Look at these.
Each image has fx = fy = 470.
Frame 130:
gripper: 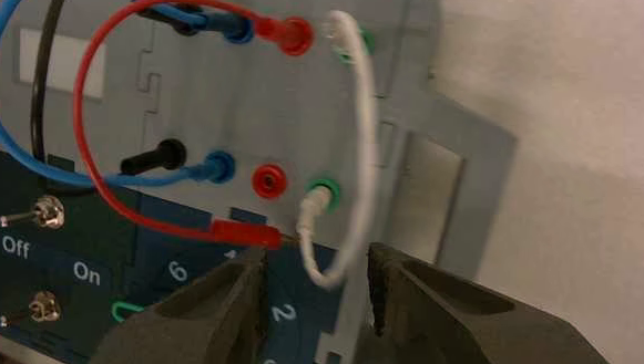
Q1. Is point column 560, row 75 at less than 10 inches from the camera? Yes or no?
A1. Yes

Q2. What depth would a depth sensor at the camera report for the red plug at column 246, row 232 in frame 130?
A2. Approximately 6.7 inches

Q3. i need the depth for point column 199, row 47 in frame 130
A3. Approximately 7.4 inches

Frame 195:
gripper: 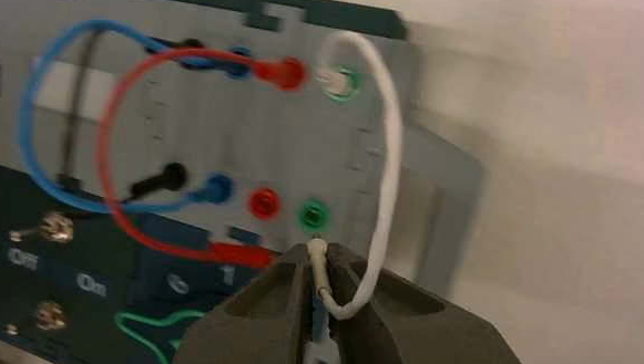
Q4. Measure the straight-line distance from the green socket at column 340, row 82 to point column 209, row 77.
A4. Approximately 2.3 inches

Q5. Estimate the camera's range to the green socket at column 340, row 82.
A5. Approximately 7.5 inches

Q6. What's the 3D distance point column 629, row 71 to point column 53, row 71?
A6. Approximately 9.8 inches

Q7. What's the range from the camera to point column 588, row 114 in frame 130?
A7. Approximately 6.4 inches

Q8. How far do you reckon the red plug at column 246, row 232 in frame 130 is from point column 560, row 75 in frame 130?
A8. Approximately 4.8 inches

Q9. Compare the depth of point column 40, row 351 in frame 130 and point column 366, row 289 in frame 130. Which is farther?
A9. Point column 40, row 351 in frame 130

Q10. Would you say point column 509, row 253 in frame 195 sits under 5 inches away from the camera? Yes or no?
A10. No

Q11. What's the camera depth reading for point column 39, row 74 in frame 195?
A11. Approximately 8.9 inches

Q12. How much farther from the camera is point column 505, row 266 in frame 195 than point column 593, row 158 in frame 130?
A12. 1.2 inches

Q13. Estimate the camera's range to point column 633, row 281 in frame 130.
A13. Approximately 6.7 inches

